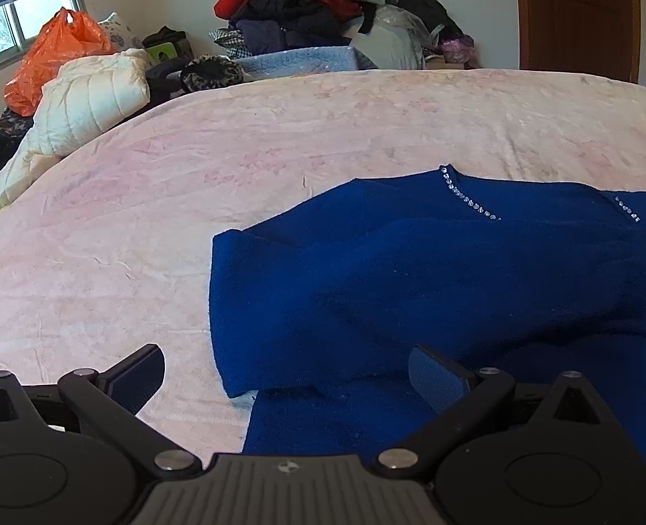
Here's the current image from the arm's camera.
Judging by eye, the orange plastic bag located at (57,50) is 80 cm from the camera.
The z-distance from the camera to the cream quilted coat located at (87,105) is 65 cm.
Of the pair point (344,40) and point (372,279), the one farther out is point (344,40).
From the cream quilted coat located at (87,105) to the orange plastic bag located at (57,50) it is 43 cm.
